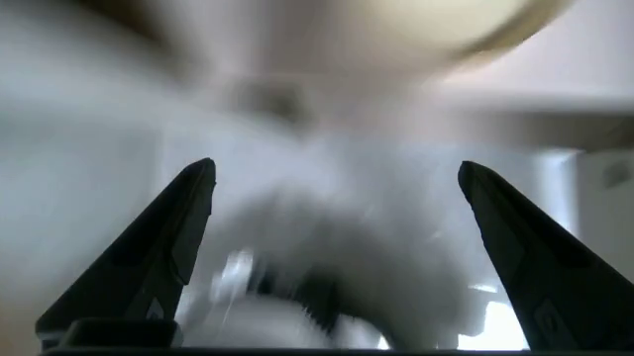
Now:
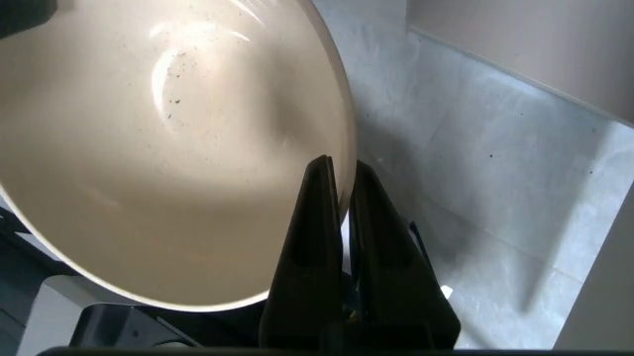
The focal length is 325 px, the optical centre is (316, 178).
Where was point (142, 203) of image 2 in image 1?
out of view
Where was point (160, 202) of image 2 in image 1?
out of view
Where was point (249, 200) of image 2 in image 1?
out of view
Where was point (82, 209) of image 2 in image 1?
out of view
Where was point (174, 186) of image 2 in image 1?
out of view
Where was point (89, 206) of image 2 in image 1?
out of view
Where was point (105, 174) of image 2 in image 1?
out of view
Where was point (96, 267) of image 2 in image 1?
out of view
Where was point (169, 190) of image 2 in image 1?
out of view
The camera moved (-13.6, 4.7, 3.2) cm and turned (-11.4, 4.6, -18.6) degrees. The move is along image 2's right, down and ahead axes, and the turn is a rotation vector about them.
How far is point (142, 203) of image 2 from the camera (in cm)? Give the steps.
Same point in image 1: out of view, so can't triangulate
Estimated depth ≈ 18.3 cm
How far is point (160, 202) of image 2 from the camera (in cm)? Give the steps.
Same point in image 1: out of view, so can't triangulate
Estimated depth ≈ 18.5 cm
